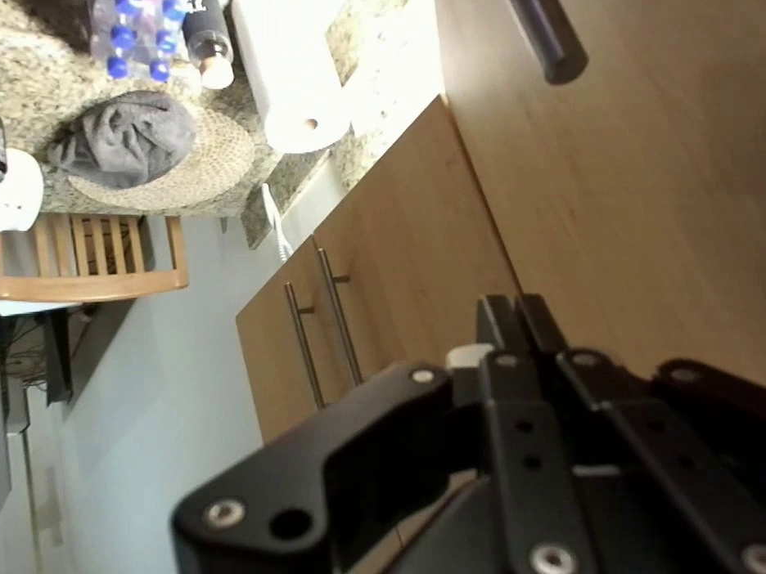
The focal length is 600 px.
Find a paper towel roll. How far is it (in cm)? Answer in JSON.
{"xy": [295, 80], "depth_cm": 102.0}
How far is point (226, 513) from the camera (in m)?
0.085
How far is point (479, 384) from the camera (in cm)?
12.1
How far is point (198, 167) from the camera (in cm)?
132.8
